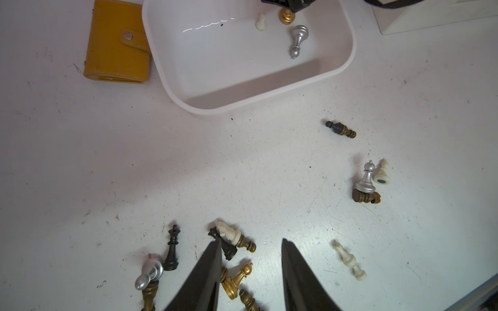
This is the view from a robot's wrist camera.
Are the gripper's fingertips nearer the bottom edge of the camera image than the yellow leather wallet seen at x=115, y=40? Yes
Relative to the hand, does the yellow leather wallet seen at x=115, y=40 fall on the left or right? Left
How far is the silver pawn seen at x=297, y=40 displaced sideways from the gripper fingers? 7.7 cm right
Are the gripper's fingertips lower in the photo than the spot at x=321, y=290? No
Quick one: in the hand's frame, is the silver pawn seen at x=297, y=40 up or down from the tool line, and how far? 11.2 cm up
